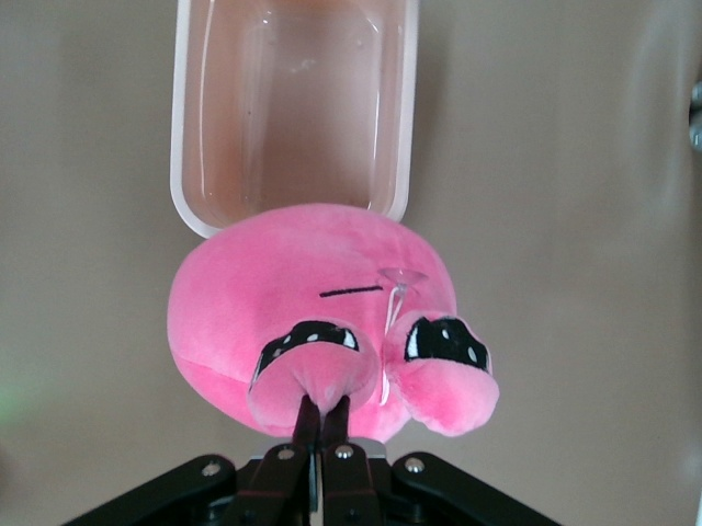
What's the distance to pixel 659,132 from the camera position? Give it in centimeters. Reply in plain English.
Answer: Seen from the camera, pixel 659,132 lies at a depth of 54.4 cm.
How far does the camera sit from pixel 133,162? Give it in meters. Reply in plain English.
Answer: The distance between the lens and pixel 133,162 is 0.561 m.
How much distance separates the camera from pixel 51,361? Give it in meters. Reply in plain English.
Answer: The estimated depth of pixel 51,361 from the camera is 0.574 m.
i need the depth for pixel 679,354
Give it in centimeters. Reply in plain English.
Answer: Measured from the camera, pixel 679,354 is 55.2 cm away.
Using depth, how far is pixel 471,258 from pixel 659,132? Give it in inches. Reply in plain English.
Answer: Measured point to point, pixel 471,258 and pixel 659,132 are 11.5 in apart.
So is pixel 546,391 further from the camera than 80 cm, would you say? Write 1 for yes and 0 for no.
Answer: 0
